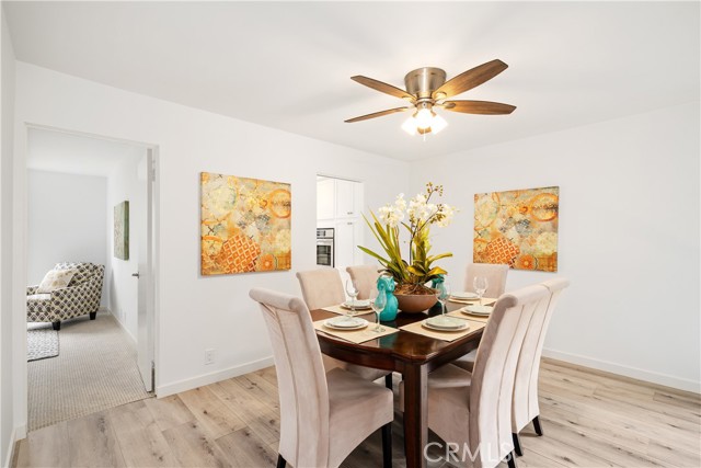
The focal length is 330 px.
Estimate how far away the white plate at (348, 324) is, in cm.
184.2
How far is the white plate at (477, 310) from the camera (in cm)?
217.6
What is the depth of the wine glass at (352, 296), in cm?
201.8
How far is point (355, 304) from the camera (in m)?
2.342
